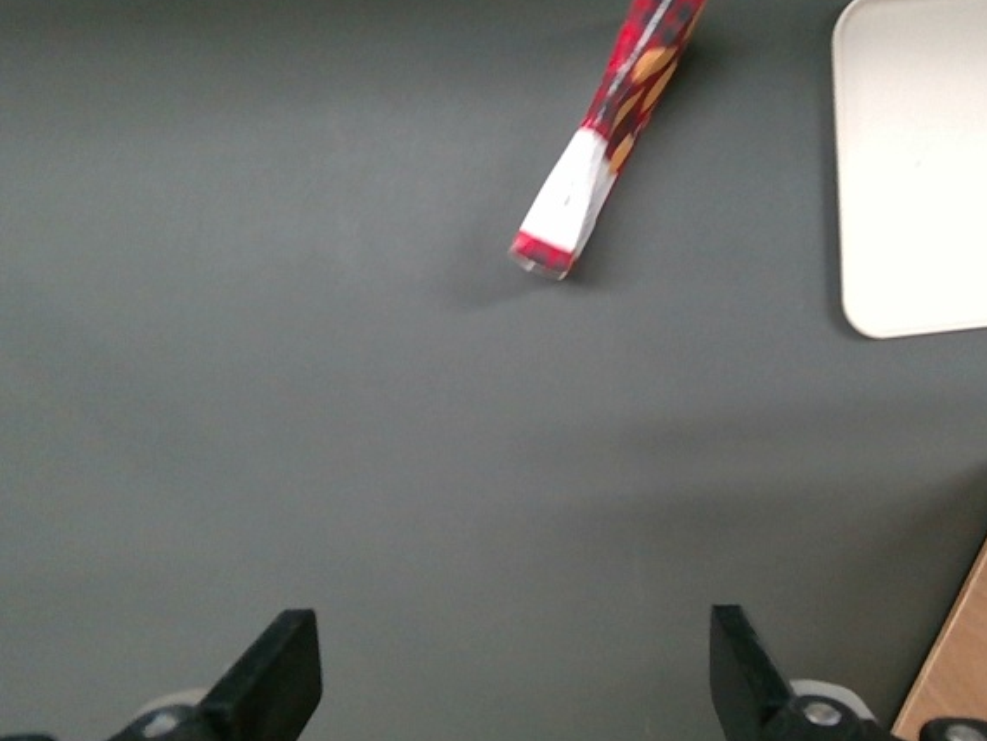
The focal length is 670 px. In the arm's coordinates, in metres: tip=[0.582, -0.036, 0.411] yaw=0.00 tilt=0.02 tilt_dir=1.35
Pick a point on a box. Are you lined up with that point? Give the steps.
Box: pixel (612, 127)
Going straight down, the gripper lands at: (539, 390)
Gap right in the picture ≈ 0.052 m
Gap up in the picture ≈ 0.187 m
Picture right, in the arm's axes = (cos(yaw), sin(yaw)) = (cos(0.00), sin(0.00)) = (1.000, 0.000)
Picture up, in the arm's axes = (-sin(yaw), cos(yaw)) = (0.000, 1.000)
Move = gap right × picture right + gap up × picture up = 0.052 × (1.000, 0.000) + 0.187 × (0.000, 1.000) = (0.052, 0.187) m
Target = tip + move = (0.582, -0.036) + (0.052, 0.187) = (0.634, 0.151) m
Length of the move = √(0.052² + 0.187²) = 0.194 m
Lined up (within 0.02 m)? 0.194 ≥ 0.02, so no
